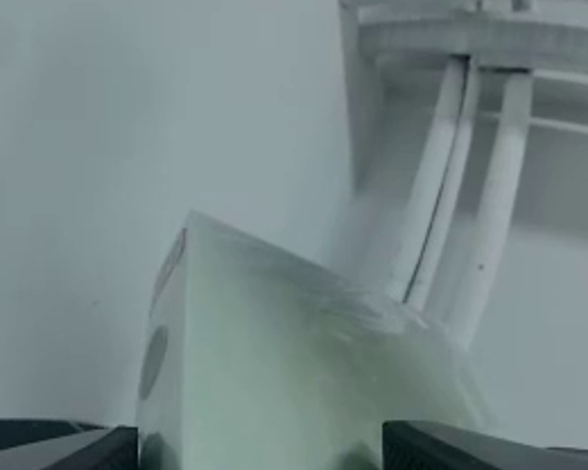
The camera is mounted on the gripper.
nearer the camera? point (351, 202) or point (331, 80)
point (331, 80)
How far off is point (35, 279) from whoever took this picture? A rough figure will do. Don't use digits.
forty-one centimetres
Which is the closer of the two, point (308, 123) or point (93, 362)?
point (93, 362)
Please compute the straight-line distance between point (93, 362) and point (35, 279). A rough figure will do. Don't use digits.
nineteen centimetres
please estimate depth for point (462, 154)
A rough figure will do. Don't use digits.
ninety centimetres
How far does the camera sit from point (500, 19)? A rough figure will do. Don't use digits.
eighty-three centimetres
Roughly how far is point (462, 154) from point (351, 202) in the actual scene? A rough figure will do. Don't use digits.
forty-three centimetres
